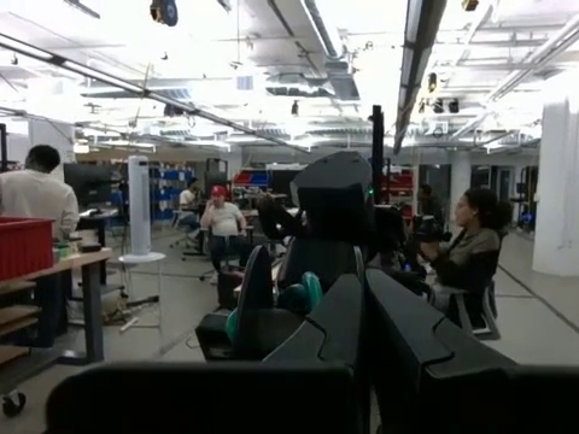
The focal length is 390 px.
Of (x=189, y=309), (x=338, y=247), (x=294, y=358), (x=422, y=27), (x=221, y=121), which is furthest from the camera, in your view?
(x=221, y=121)

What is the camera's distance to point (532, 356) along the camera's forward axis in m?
2.999

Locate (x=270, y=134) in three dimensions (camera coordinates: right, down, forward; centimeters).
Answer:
(-25.5, -118.8, 569.1)

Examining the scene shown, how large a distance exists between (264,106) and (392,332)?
18.771 ft

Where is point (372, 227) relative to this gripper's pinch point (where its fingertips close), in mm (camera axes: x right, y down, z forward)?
(47, -12, 207)

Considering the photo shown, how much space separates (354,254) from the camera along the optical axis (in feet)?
0.804

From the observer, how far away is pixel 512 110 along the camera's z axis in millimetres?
5025

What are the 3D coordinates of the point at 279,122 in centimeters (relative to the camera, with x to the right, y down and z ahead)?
(-13.3, -134.9, 562.5)

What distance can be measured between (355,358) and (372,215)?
10.71 inches

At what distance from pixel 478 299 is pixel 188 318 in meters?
2.711

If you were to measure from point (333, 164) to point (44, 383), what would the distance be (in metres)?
3.131

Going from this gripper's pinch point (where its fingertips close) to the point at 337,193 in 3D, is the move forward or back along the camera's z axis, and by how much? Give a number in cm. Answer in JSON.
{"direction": "forward", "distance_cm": 17.2}

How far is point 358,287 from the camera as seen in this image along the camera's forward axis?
0.090 meters

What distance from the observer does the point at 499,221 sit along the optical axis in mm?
2239

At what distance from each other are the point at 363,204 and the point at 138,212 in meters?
3.666

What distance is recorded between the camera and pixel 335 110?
5499mm

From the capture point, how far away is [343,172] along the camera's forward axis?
0.297 m

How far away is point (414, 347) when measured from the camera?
0.063 meters

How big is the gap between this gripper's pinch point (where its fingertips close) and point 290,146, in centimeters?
567.4

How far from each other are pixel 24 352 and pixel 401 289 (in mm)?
2674

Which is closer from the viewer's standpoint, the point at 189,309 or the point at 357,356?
the point at 357,356

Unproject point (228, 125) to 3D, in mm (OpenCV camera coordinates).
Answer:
(-843, -1283, 5627)

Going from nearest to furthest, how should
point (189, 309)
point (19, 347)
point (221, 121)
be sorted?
point (19, 347), point (189, 309), point (221, 121)

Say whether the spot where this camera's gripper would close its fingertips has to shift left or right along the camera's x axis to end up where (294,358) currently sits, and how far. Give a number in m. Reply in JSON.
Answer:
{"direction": "left", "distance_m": 0.020}

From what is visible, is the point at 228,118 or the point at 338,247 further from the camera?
the point at 228,118

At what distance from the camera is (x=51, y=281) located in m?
2.495
